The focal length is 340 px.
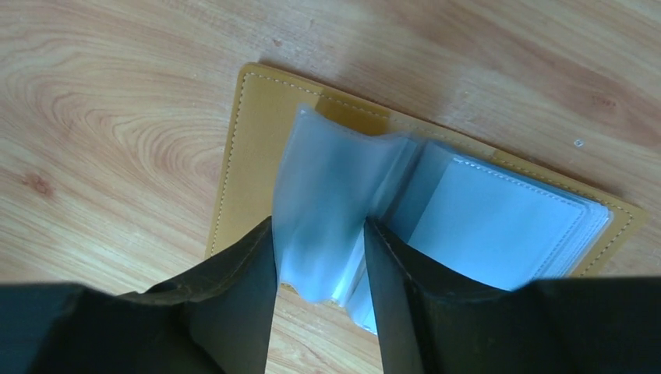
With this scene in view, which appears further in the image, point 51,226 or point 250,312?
point 51,226

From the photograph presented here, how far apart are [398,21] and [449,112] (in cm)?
3.8

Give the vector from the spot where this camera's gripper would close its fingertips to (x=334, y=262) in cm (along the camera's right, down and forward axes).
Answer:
(0.9, 1.7, 0.1)

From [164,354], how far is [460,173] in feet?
0.379

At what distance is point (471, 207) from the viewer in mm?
134

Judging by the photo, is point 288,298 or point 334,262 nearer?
point 334,262

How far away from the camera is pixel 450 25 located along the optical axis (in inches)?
4.53

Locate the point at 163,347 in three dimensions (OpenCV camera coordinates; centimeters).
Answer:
(-2.3, 2.3, 4.7)

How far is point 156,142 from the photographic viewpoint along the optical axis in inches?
5.97

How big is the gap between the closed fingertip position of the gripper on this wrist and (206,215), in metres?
0.055

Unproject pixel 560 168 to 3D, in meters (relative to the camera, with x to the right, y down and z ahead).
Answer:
(0.091, -0.006, 0.129)

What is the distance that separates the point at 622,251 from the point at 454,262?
0.069 meters

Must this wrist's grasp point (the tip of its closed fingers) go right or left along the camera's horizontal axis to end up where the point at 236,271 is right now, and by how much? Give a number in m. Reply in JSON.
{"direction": "left", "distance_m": 0.017}

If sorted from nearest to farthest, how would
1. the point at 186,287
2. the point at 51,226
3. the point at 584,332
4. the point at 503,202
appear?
the point at 584,332
the point at 186,287
the point at 503,202
the point at 51,226

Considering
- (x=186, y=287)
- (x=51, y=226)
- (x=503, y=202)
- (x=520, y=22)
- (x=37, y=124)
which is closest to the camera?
(x=186, y=287)

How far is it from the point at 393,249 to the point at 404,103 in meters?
0.058

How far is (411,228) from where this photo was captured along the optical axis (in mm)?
140

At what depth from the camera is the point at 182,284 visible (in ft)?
0.244

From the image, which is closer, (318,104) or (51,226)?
(318,104)

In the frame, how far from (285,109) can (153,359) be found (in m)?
0.106

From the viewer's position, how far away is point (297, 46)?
0.412 ft

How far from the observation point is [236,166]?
15.0 centimetres

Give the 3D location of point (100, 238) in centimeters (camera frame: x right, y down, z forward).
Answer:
(-12.4, 2.9, 18.2)

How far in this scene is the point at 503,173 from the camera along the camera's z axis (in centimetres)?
12.9

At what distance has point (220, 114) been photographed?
0.142m

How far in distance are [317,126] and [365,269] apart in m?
0.068

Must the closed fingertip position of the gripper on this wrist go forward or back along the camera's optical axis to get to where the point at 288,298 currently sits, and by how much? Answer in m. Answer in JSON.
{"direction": "forward", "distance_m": 0.029}
